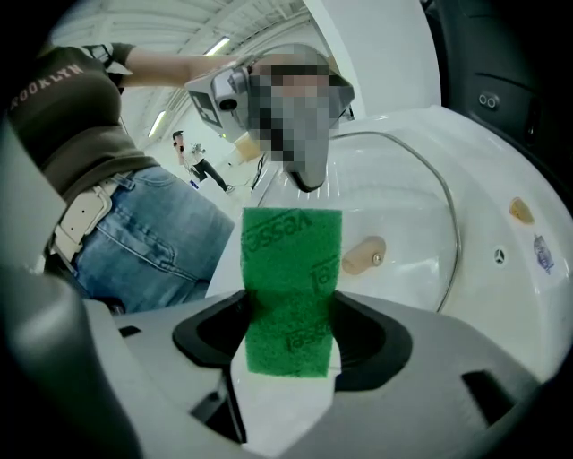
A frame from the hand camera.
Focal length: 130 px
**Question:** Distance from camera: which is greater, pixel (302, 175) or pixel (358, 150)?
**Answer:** Pixel (358, 150).

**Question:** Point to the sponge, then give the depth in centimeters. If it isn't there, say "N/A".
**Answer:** (292, 287), 10 cm

